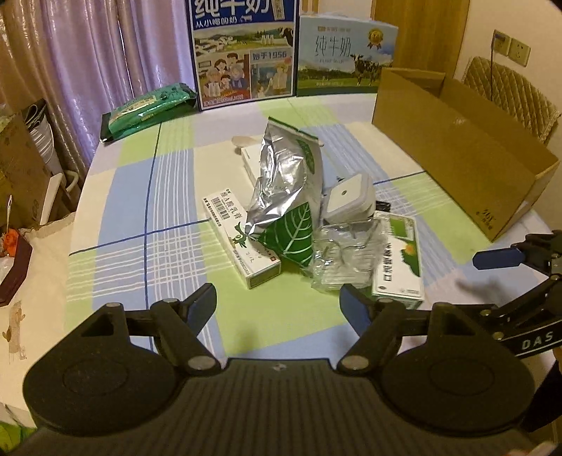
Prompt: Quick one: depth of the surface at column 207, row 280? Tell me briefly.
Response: About 265 mm.

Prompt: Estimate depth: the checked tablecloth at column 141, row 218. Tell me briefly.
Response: Looks like 318 mm.

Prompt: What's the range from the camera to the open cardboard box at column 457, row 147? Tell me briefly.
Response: Approximately 310 mm.

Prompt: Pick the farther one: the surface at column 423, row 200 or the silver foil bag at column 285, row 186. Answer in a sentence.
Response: It would be the surface at column 423, row 200.

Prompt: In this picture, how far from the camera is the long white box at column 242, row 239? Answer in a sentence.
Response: The camera is 269 mm from the long white box at column 242, row 239.

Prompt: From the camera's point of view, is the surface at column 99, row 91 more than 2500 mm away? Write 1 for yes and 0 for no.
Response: 0

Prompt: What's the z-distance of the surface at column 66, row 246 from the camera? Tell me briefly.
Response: Approximately 605 mm.

